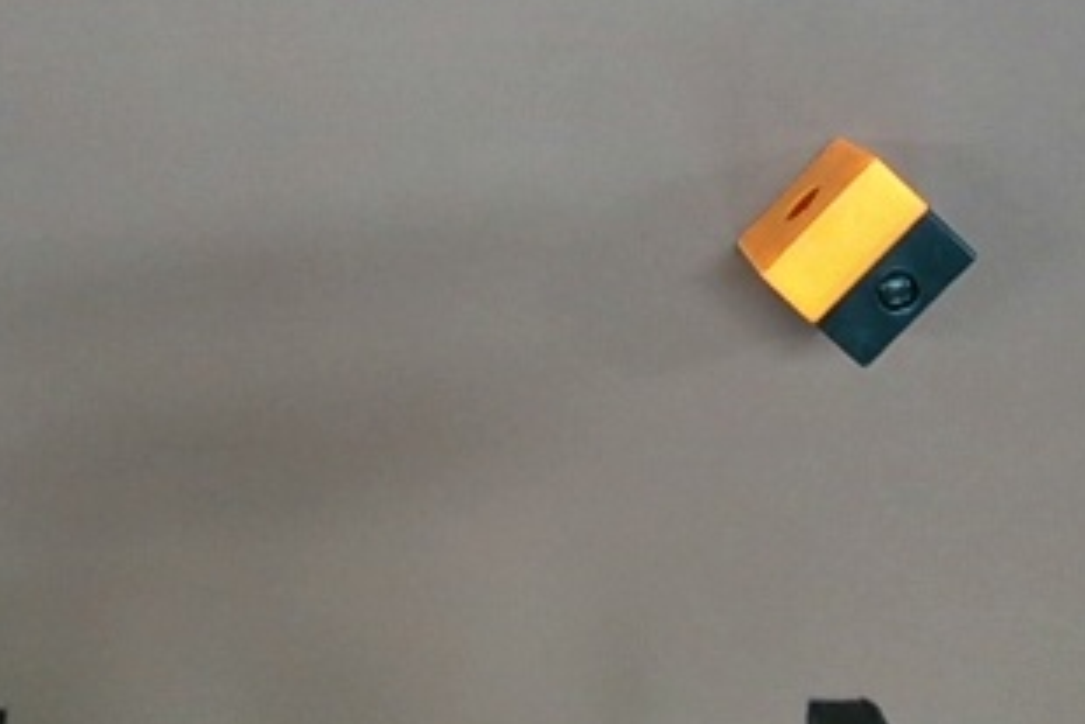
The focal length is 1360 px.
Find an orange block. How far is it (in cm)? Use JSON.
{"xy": [834, 222], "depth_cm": 58.6}
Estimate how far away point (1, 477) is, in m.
0.691
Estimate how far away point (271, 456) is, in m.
0.686
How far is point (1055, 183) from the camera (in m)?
0.650
